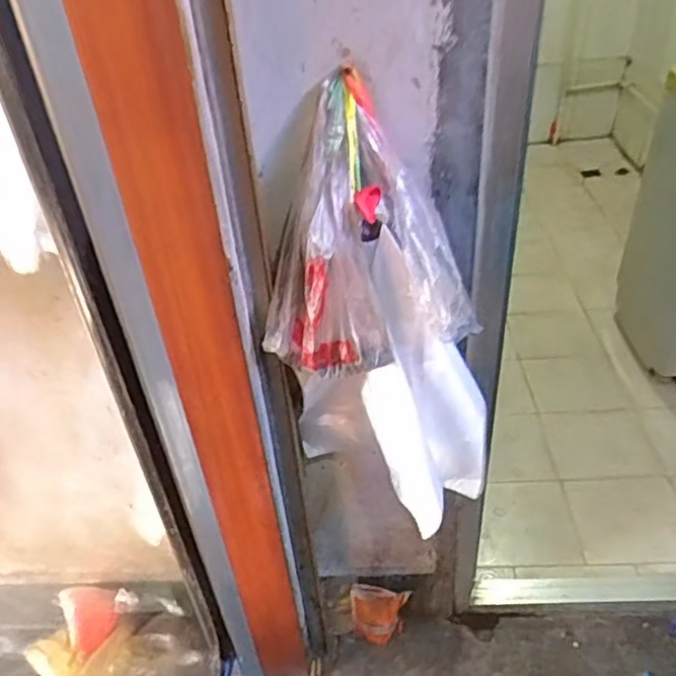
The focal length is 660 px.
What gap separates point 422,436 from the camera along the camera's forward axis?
985 mm

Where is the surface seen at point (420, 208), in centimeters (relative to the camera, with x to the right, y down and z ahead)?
(9.8, -14.9, 84.0)

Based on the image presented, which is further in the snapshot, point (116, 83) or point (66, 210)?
point (116, 83)

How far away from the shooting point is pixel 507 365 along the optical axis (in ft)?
7.212

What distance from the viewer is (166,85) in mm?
716

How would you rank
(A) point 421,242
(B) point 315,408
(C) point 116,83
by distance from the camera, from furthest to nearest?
(B) point 315,408, (A) point 421,242, (C) point 116,83

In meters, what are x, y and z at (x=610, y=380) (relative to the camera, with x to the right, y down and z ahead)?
(0.848, 0.148, 2.089)

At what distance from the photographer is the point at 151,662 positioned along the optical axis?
1196mm

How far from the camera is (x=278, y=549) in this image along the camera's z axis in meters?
1.119

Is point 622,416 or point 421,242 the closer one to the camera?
point 421,242

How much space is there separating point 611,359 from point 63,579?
1.750 metres

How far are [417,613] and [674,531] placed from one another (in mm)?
683

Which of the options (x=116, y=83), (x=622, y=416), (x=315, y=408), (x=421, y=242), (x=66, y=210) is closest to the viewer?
(x=66, y=210)

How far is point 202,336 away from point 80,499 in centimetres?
58.4

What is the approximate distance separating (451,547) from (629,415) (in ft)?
3.016

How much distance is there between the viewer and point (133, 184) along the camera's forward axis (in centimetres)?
73.5

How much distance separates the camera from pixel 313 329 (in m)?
0.869

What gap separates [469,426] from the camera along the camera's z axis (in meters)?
0.955

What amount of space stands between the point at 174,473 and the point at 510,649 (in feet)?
3.919

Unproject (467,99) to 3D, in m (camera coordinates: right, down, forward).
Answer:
(0.155, -0.276, 0.858)

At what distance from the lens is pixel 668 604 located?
54.07 inches

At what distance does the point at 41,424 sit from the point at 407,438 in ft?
2.084
